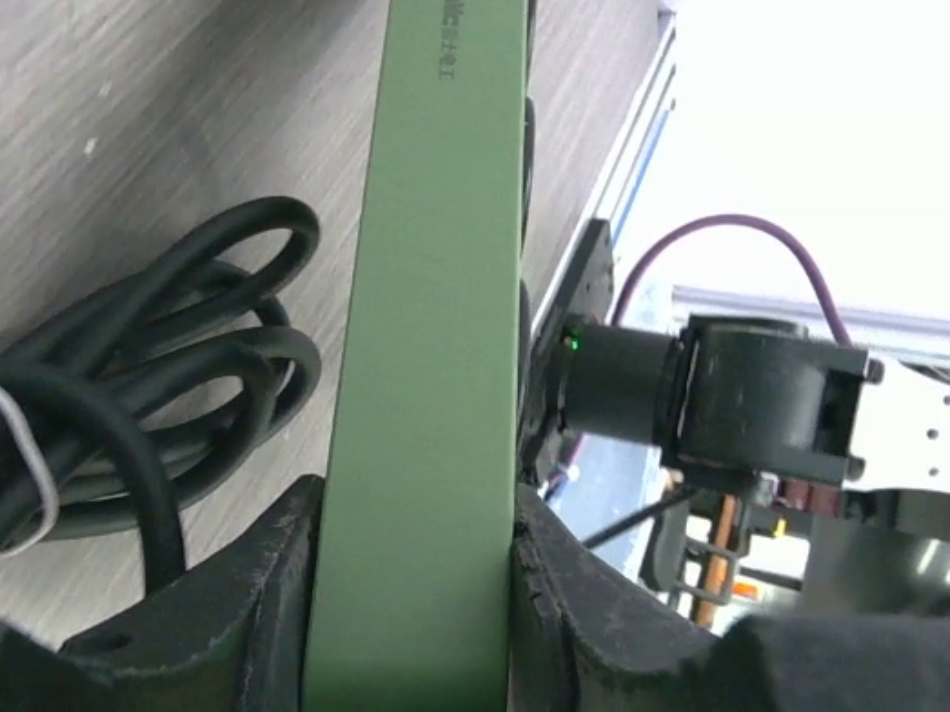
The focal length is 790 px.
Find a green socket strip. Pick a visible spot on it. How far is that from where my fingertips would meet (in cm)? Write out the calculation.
Where the fingertips would meet: pixel (404, 491), depth ≈ 14.9 cm
Green socket strip: pixel (438, 284), depth ≈ 13.0 cm
Ahead = object depth - fingertip depth = 13.0 - 14.9 = -1.9 cm
Right of the fingertips ≈ 0.6 cm
Down from the fingertips ≈ -3.7 cm
Straight-line distance = √(ahead² + right² + down²) = √((-1.9)² + 0.6² + (-3.7)²) = 4.2 cm
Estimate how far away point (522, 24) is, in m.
0.15
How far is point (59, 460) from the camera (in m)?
0.13
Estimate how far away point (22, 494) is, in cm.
13.1
